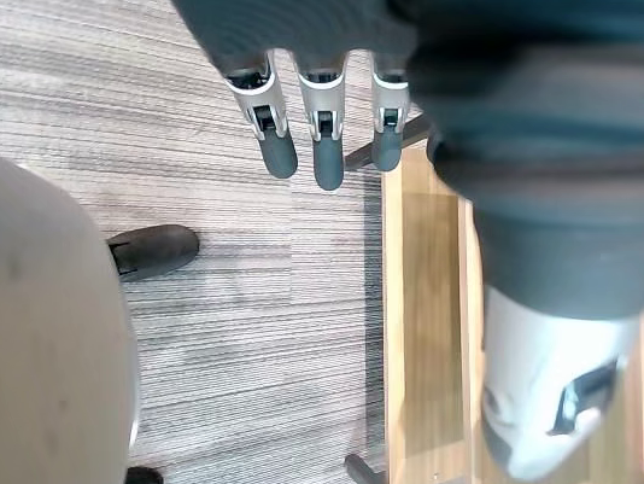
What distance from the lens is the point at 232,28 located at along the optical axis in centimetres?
7.6

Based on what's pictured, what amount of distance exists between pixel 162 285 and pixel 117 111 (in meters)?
0.24

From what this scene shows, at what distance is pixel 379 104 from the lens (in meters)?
0.15

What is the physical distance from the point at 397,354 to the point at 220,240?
0.32 m

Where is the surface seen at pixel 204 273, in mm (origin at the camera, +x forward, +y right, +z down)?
(545, -171, 45)

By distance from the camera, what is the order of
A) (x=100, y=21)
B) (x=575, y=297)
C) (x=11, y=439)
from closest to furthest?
(x=575, y=297) → (x=11, y=439) → (x=100, y=21)

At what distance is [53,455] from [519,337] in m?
0.15

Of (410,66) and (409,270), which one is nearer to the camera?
(410,66)

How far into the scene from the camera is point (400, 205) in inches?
22.42

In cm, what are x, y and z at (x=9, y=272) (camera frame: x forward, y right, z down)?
(12.9, -10.6, 1.0)

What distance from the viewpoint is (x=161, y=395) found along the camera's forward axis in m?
0.52

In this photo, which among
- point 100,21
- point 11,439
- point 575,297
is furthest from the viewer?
point 100,21

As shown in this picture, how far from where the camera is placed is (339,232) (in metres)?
0.64

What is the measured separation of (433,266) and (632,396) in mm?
340

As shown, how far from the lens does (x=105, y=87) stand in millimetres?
495

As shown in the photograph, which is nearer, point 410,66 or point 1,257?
point 410,66

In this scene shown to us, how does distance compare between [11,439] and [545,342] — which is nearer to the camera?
[545,342]

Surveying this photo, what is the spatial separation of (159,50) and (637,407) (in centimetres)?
65.9

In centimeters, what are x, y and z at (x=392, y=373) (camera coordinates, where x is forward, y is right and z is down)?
(56.6, 11.1, 20.5)

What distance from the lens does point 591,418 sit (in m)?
0.07

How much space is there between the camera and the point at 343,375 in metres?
0.64

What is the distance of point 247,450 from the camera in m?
0.57

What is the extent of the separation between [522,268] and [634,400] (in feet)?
1.01
